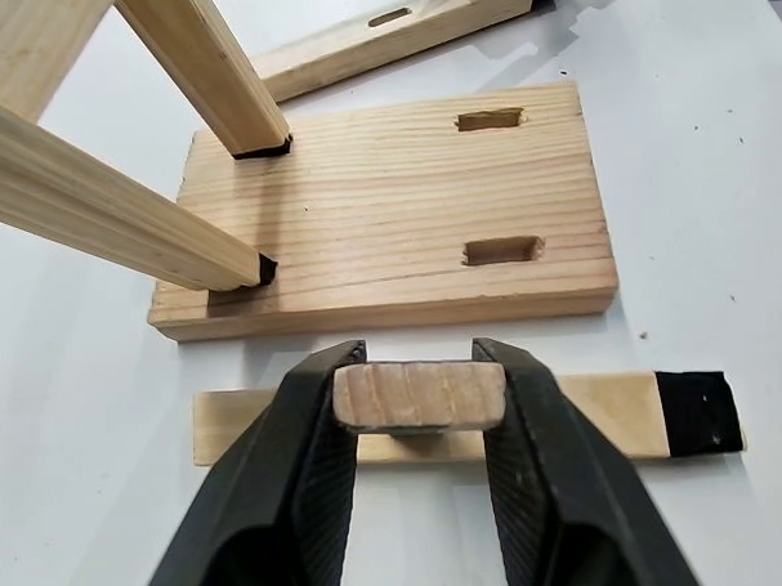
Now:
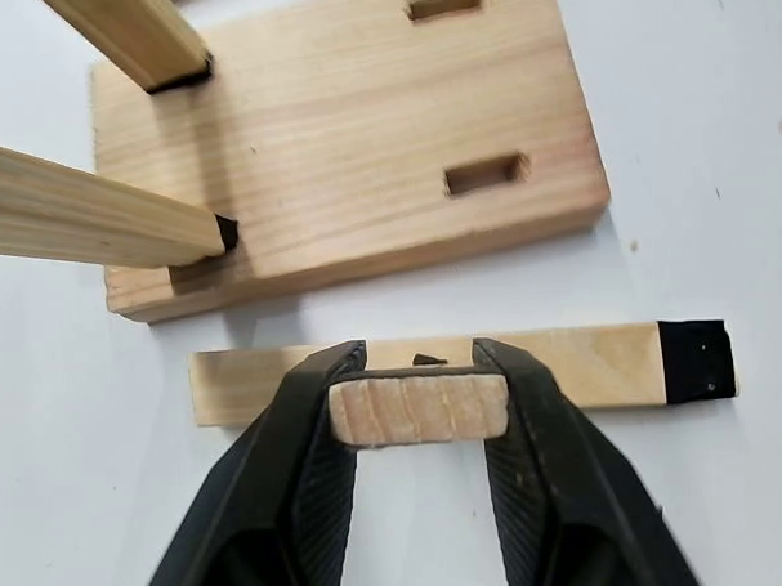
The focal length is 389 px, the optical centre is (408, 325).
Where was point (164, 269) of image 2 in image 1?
[204, 293]
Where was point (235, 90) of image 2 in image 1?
[303, 164]
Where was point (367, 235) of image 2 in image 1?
[387, 288]
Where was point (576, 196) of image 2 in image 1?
[586, 280]
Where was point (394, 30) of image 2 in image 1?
[442, 133]
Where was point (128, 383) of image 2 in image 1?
[145, 392]
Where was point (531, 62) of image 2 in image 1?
[555, 167]
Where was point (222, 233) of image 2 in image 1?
[261, 269]
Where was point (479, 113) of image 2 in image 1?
[504, 202]
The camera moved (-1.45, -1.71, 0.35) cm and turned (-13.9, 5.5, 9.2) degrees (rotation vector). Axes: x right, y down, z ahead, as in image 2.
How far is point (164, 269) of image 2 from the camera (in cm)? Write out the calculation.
Same point in image 1: (204, 293)
Lens distortion: small
With the camera's turn undone = (204, 293) rotated by (13.9, -5.5, -9.2) degrees = (133, 230)
Disparity in y = 230 - 269 = -39 px
Pixels from centre = 230 - 325 = -95 px
Depth = (focal length * move down - pixels from centre * move ahead) / disparity = (389 * (-1.71) - (-95) * 0.35) / (-39) = (-665.19 - (-33.25)) / (-39) = -631.94 / (-39) = 16.2 cm
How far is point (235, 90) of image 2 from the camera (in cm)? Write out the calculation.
Same point in image 1: (303, 164)
Lens distortion: small
With the camera's turn undone = (303, 164) rotated by (13.9, -5.5, -9.2) degrees = (205, 57)
Disparity in y = 57 - 90 = -33 px
Pixels from centre = 57 - 325 = -268 px
Depth = (focal length * move down - pixels from centre * move ahead) / disparity = (389 * (-1.71) - (-268) * 0.35) / (-33) = (-665.19 - (-93.8)) / (-33) = -571.39 / (-33) = 17.3 cm
